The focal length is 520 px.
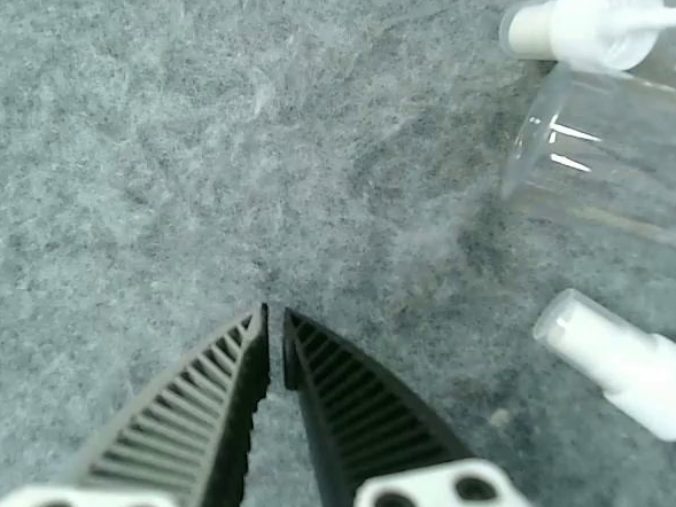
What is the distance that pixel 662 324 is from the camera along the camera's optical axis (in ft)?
0.462

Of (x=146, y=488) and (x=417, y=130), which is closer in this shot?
(x=146, y=488)

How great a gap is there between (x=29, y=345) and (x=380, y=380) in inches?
4.23

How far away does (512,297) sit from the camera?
14.5 cm

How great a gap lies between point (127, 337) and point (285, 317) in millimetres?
49

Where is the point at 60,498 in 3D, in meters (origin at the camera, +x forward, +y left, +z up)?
(0.072, 0.040, -0.035)

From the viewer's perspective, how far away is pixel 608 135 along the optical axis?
153 millimetres

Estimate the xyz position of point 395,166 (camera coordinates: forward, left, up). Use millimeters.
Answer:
(155, -17, 26)

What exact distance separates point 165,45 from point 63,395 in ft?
0.366

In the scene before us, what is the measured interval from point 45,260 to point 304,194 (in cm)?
8.0

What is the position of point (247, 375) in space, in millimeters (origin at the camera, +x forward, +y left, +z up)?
(110, 20, -26)

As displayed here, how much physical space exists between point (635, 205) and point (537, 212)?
0.088 feet

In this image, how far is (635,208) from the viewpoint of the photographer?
0.486 feet

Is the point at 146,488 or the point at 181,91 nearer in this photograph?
the point at 146,488

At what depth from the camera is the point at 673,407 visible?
120mm

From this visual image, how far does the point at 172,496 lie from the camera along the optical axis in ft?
0.248

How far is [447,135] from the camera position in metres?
0.156

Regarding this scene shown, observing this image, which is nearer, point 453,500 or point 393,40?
point 453,500

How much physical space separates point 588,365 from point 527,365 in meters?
0.017

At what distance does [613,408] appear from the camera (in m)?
0.137

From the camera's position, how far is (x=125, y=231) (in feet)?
0.507
